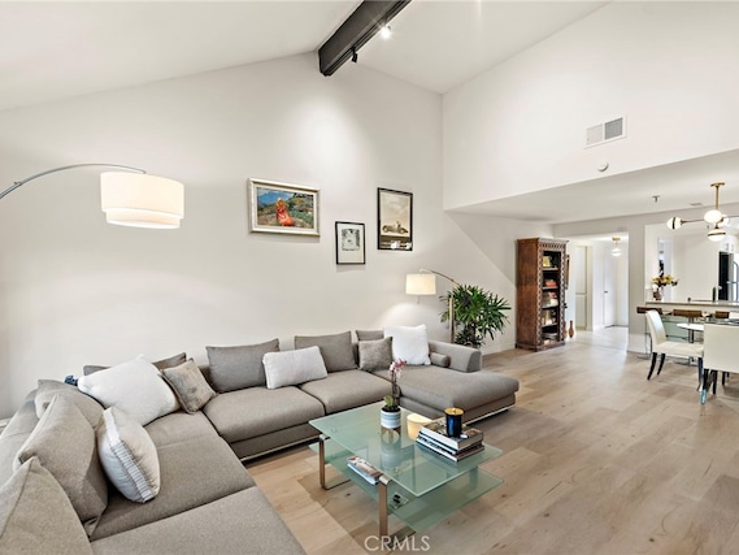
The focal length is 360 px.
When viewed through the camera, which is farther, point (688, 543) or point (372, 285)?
point (372, 285)

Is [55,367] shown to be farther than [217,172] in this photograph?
No

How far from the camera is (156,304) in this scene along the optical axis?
3.32 meters

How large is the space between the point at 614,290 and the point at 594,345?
3.48 m

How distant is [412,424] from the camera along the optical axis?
8.29 feet

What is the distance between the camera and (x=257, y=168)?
12.7ft

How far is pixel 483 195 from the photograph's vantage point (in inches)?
192

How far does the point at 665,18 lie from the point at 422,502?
171 inches

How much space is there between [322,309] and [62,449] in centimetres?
294

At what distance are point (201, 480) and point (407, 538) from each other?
1138 mm

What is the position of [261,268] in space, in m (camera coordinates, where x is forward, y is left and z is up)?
(3.89, 1.15, 0.10)

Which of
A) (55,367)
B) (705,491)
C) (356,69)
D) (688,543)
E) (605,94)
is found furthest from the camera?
(356,69)

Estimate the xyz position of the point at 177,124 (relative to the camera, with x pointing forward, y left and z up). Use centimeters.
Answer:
(341, 179, 143)

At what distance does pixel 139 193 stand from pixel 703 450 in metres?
4.50

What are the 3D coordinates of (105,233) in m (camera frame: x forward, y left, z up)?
(3.10, 2.23, 0.37)

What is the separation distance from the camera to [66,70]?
2530 millimetres

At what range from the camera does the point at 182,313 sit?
345 cm

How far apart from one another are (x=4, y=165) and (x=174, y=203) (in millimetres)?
1548

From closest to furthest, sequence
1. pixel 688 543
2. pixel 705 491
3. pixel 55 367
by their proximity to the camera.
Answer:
pixel 688 543 < pixel 705 491 < pixel 55 367

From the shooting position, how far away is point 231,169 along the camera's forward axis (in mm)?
3722

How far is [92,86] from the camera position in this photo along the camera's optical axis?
2917 millimetres

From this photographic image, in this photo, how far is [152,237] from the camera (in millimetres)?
3296

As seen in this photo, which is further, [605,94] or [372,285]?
[372,285]
